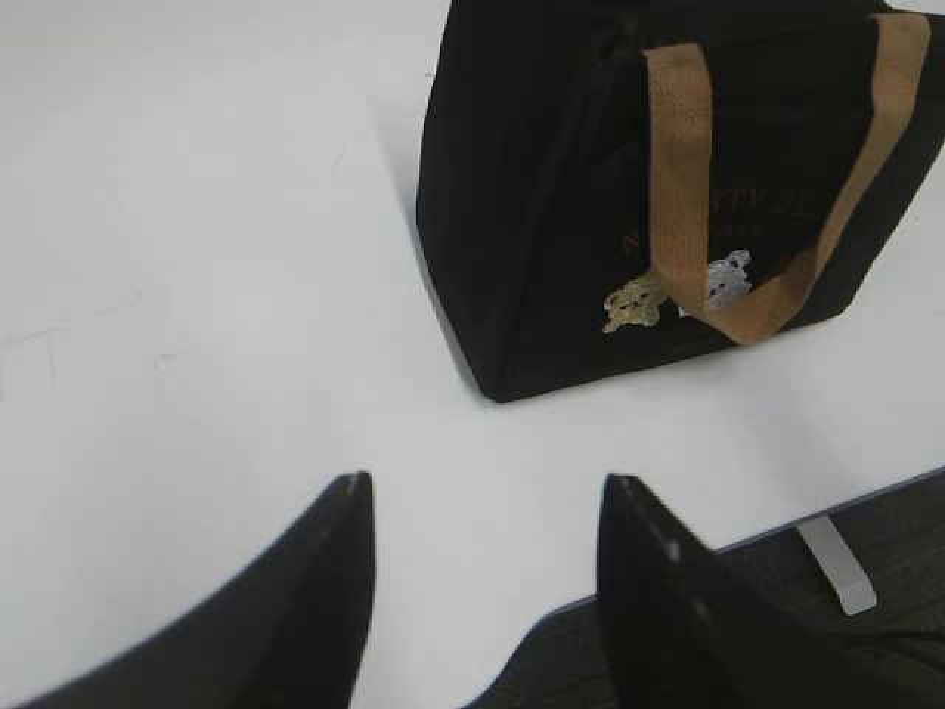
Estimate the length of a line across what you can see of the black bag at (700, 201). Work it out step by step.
Physical span ~ 26.8 cm
Opposite edges: (417, 201), (911, 201)
Apparent span = 911 - 417 = 494 px
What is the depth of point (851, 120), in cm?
32.2
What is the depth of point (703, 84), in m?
0.287
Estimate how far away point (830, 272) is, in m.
0.397
